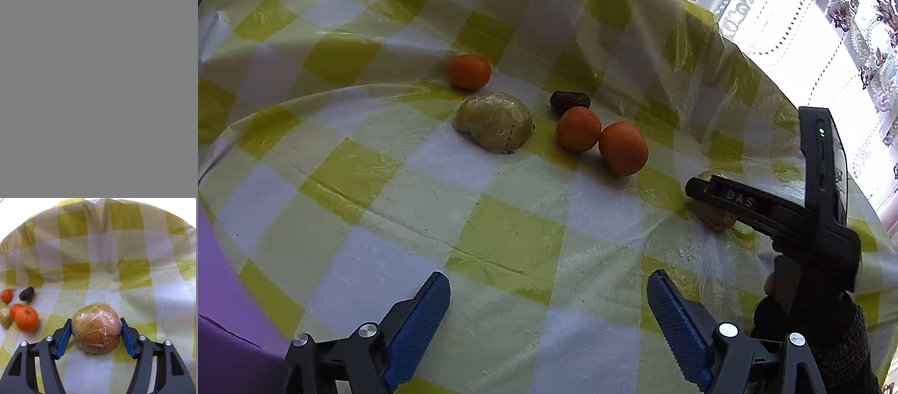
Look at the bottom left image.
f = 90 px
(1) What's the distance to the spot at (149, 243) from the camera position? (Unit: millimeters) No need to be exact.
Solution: 123mm
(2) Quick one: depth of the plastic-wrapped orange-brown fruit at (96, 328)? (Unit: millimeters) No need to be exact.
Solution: 86mm
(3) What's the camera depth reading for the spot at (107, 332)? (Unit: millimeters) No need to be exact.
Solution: 86mm
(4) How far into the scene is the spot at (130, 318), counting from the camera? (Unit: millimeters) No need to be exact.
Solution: 126mm
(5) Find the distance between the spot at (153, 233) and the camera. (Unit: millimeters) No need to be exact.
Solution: 112mm
